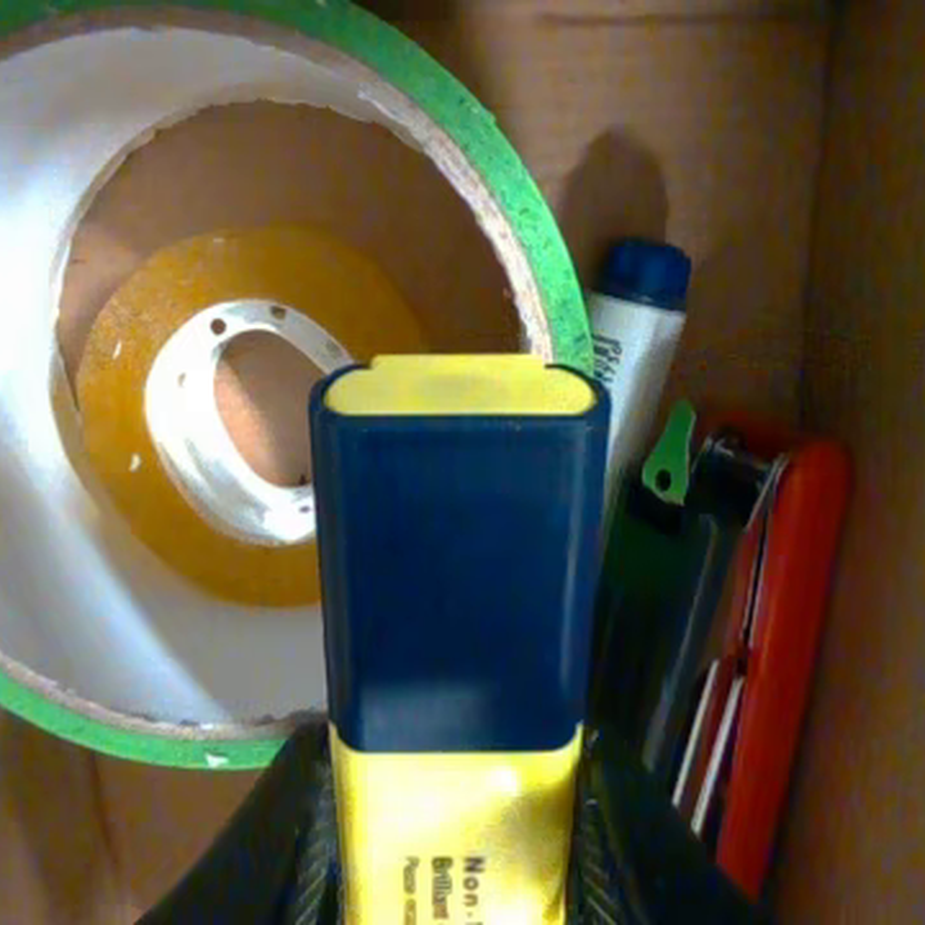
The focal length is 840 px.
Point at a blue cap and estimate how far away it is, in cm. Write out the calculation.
Pixel: (646, 265)
Edge pixels: (605, 262), (687, 281)
Size in pixels = √((687 - 605)² + (281 - 262)²) = 84 px
Physical size ≈ 1.2 cm
Distance from the camera = focal length × physical size / size in pixels = 840 × 1.2 / 84 = 12.0 cm
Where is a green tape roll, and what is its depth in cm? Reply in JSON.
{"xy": [371, 47], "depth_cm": 8.1}
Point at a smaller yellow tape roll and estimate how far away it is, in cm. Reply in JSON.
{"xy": [286, 265], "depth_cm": 12.3}
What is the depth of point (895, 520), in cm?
10.8
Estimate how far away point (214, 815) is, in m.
0.165
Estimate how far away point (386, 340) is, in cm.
12.7
